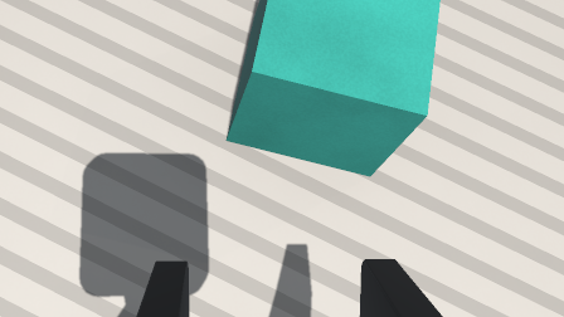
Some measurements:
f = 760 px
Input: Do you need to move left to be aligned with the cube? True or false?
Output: false
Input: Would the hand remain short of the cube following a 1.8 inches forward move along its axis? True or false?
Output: true
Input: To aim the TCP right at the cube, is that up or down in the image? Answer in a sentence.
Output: Move the hand up.
